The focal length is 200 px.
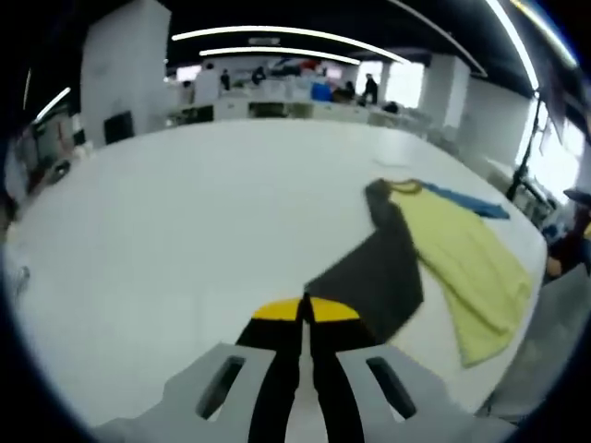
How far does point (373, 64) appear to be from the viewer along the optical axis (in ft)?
15.82

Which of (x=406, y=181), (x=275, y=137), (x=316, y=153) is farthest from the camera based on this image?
(x=275, y=137)

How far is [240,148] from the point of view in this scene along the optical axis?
52.7cm

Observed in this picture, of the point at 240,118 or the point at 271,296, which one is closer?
the point at 271,296

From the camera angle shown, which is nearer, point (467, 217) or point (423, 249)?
point (423, 249)

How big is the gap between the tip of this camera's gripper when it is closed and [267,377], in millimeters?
77

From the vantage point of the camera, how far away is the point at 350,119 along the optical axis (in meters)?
2.27

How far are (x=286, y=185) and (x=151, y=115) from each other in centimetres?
262.6

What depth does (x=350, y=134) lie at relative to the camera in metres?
0.78

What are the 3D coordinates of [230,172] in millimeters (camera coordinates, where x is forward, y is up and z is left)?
(402, 97, 159)

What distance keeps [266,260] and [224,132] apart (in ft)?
2.07

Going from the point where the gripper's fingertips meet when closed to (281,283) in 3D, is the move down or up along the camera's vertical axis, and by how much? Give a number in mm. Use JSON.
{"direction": "down", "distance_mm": 24}

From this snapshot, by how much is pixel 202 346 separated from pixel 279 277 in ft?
0.38

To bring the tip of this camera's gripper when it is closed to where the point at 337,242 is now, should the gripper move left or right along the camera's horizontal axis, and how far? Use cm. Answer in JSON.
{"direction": "right", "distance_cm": 5.0}

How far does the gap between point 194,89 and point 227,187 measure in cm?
223.2

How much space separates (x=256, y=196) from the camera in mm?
338

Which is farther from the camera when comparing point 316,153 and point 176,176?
point 316,153

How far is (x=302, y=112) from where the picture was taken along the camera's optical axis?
2.46 metres

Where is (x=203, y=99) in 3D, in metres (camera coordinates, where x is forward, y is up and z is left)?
(1.720, 1.324, 1.122)

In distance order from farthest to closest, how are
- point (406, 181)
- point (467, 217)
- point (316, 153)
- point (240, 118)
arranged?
point (240, 118) → point (316, 153) → point (406, 181) → point (467, 217)

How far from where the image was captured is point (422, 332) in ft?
0.53

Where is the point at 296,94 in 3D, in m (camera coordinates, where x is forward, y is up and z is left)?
(2.077, 1.493, 0.076)

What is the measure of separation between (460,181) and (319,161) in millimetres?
563

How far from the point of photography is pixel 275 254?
0.24m

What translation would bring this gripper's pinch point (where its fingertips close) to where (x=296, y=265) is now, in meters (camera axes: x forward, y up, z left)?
(0.106, -0.008, 0.005)

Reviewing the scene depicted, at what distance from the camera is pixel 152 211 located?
27.4cm

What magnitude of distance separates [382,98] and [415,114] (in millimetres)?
3881
